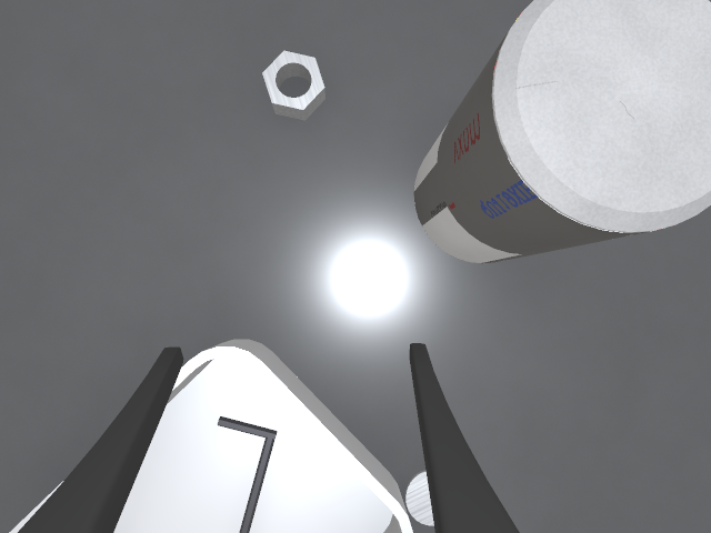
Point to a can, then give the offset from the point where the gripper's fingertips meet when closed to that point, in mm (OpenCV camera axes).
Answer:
(576,132), offset (74, -63, -68)

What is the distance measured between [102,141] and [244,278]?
95 millimetres

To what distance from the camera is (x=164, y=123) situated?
22.7 cm

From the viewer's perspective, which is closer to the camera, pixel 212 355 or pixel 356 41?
pixel 212 355

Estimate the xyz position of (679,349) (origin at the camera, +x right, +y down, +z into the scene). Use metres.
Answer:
(0.160, 0.041, 0.232)

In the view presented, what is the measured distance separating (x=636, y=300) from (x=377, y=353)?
0.431ft

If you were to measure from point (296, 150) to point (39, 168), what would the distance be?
0.12 metres

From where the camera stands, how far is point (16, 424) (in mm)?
216

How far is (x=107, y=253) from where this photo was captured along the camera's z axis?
0.729 ft

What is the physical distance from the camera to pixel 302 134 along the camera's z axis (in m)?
0.23

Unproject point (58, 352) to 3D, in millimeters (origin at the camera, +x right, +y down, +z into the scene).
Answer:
(-139, 40, 219)

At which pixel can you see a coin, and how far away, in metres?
[419, 499], 0.220 metres

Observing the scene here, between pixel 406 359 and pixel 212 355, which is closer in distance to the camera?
pixel 212 355

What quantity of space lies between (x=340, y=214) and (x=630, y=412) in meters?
0.17

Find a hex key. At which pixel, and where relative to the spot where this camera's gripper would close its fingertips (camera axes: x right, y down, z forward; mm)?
(260, 468), offset (-21, 59, 36)

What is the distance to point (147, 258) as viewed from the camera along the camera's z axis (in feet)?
0.73

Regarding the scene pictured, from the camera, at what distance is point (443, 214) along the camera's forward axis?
7.21 inches

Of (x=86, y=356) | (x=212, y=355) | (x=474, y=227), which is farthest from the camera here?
(x=86, y=356)

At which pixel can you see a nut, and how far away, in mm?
(289,70), 224 mm

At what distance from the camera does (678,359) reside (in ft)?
0.76

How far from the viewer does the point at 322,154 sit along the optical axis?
23.0 centimetres
